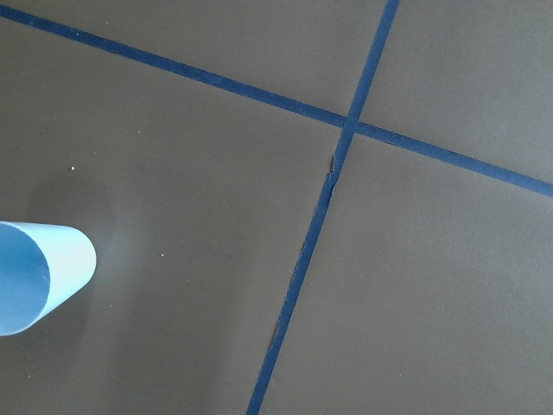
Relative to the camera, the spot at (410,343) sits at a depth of 33.5 cm.
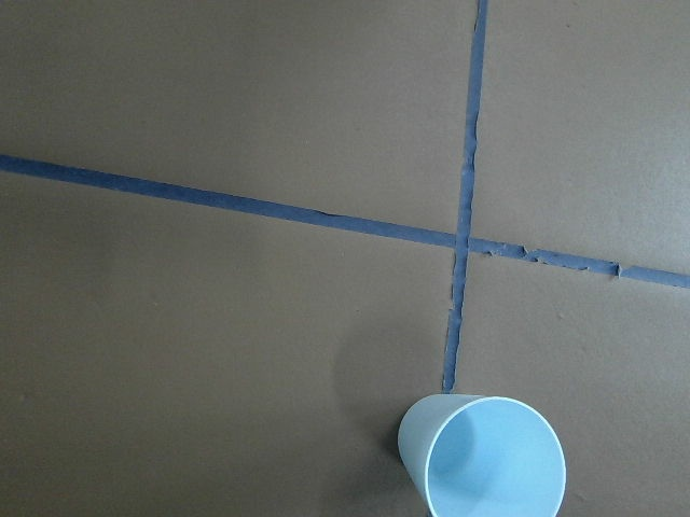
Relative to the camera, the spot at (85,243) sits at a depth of 30.3 cm.
